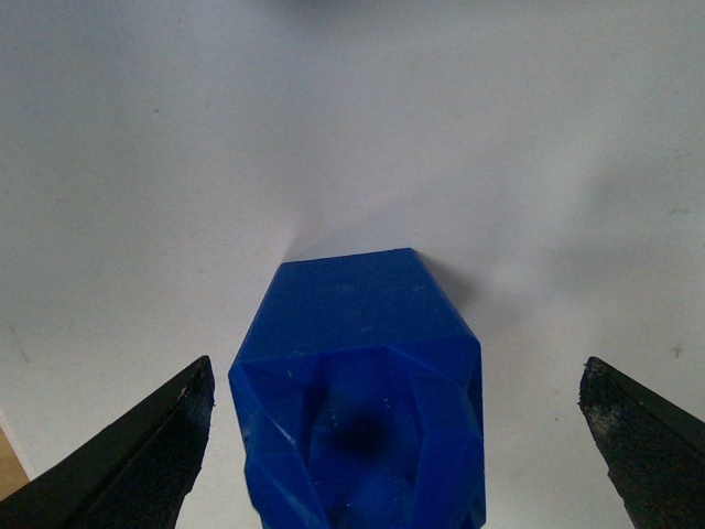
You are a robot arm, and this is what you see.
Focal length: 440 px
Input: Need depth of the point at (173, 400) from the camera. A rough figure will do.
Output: 3 in
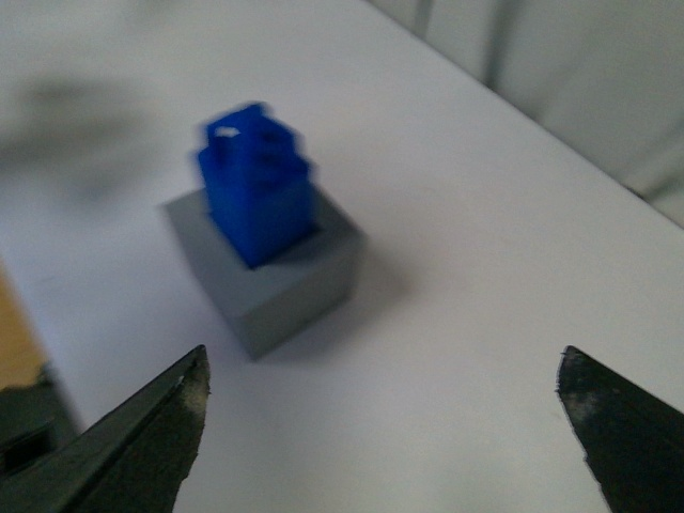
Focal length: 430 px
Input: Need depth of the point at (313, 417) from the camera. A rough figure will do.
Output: 11 in
